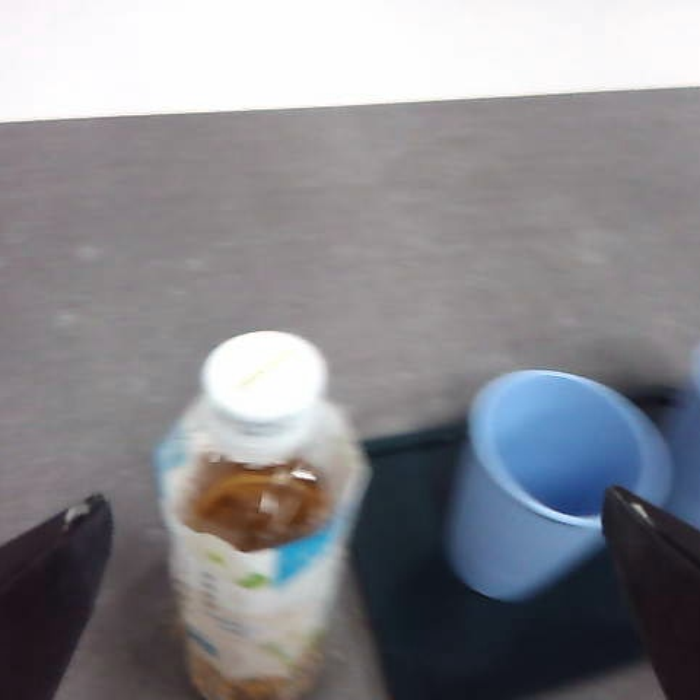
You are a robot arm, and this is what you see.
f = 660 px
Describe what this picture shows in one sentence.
A capped bottle of brown liquid stands on a grey surface beside a blue cup on a dark tray or mat, with another blue object partly in view at the right and dark gripper fingers at both sides.

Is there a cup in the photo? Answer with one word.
Yes

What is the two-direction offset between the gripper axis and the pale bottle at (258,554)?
To face the pale bottle at (258,554) head-on, the hand should translate 3.1 centimetres left and 5.3 centimetres down.

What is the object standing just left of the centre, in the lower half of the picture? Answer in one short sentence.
It is a bottle of brown liquid with a white cap.

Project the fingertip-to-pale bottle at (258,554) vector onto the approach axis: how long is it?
The along-axis distance from the fingertips to the pale bottle at (258,554) works out to 5.6 centimetres.

